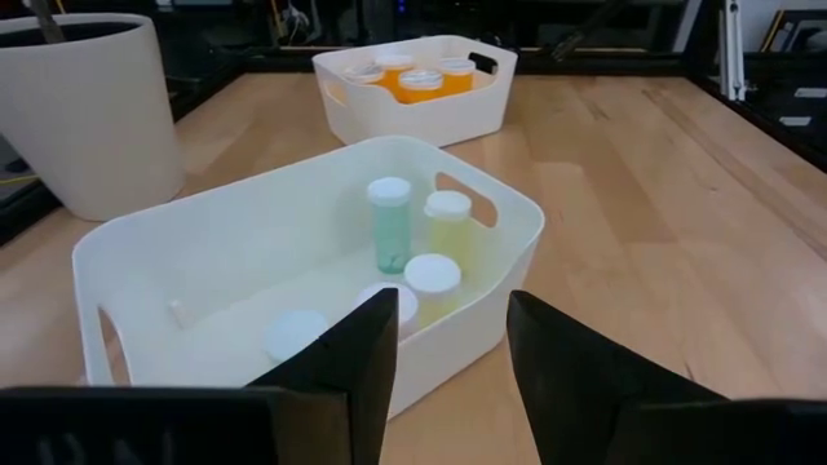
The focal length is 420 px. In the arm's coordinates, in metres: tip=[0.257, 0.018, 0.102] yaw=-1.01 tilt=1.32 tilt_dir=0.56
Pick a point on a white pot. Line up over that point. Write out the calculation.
White pot: at (84, 110)
Going straight down, the gripper lands: below the picture
Gap right in the picture ≈ -0.247 m
Gap up in the picture ≈ 0.213 m
Picture right, in the arm's axes = (cos(yaw), sin(yaw)) = (cos(-1.01), sin(-1.01)) = (0.532, -0.847)
Picture up, in the arm's axes = (-sin(yaw), cos(yaw)) = (0.847, 0.532)
Move = gap right * picture right + gap up * picture up = -0.247 * (0.532, -0.847) + 0.213 * (0.847, 0.532) = (0.049, 0.323) m
Goal = tip + move = (0.257, 0.018) + (0.049, 0.323) = (0.306, 0.341) m
Distance to move = sqrt(0.049^2 + 0.323^2) = 0.327 m
Lined up before the move (within 0.02 m)? 0.327 >= 0.02, so no
